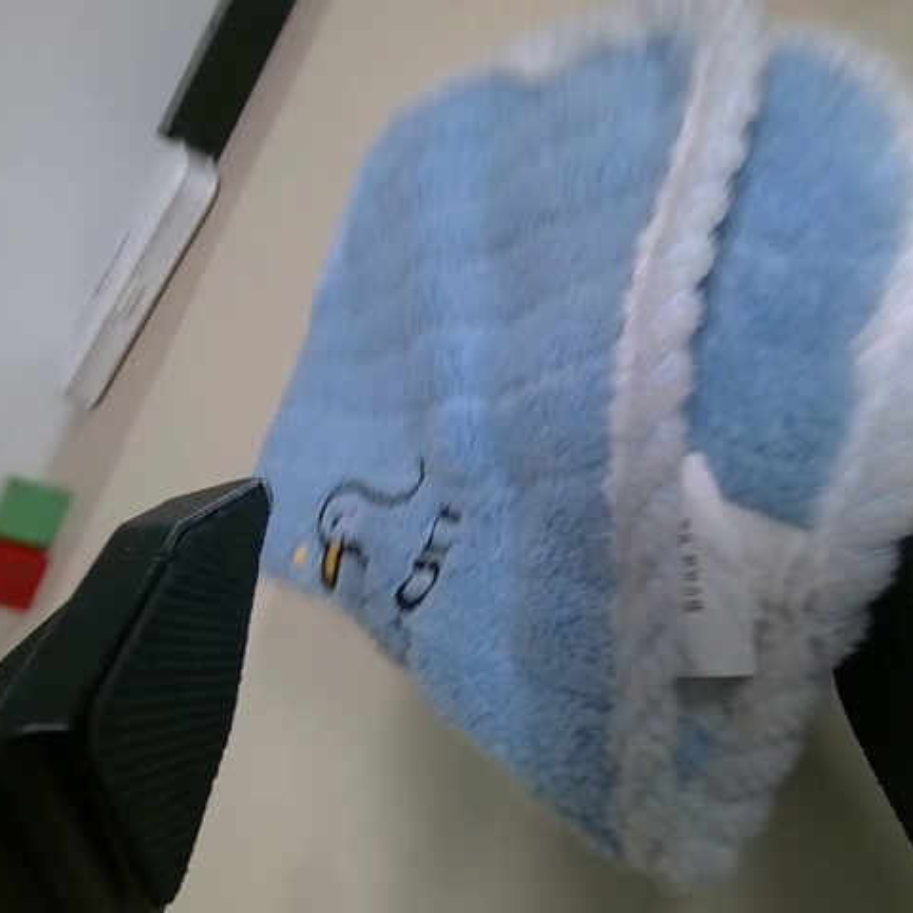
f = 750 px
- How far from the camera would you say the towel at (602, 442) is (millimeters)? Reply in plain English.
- Along the camera's viewing axis, the towel at (602, 442) is 88 mm out.
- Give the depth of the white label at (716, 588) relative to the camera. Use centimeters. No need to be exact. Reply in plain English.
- In this image, the depth of the white label at (716, 588) is roughly 8 cm.
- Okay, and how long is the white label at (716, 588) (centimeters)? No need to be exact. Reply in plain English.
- Lengthwise, the white label at (716, 588) comes in at around 2 cm.
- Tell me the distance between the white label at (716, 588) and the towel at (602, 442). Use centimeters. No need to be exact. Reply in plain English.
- The real-world distance between the white label at (716, 588) and the towel at (602, 442) is approximately 2 cm.
